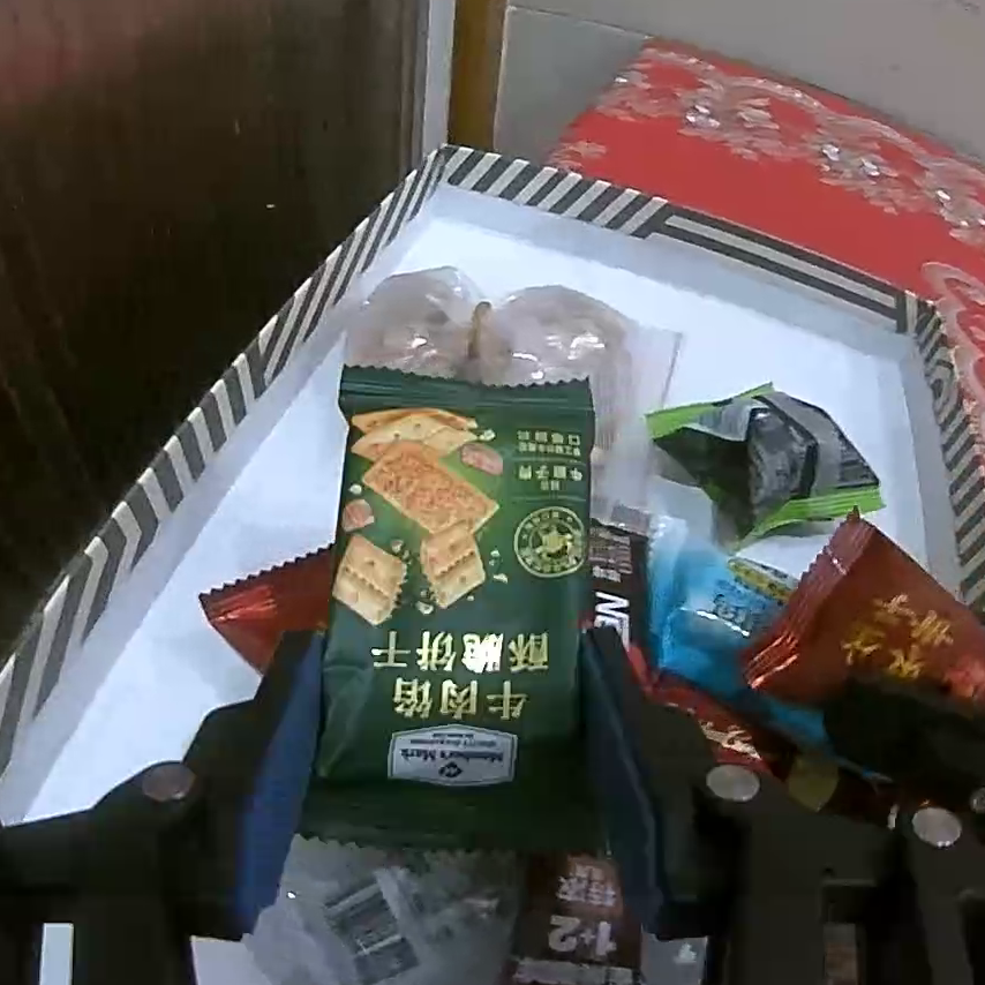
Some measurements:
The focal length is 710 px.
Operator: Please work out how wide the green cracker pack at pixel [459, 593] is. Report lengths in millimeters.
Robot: 44 millimeters
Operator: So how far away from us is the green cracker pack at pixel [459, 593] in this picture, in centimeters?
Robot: 12.3 centimeters
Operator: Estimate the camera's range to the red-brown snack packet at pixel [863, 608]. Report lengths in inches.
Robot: 4.8 inches
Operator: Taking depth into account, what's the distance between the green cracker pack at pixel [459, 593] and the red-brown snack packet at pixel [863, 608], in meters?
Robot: 0.082 meters
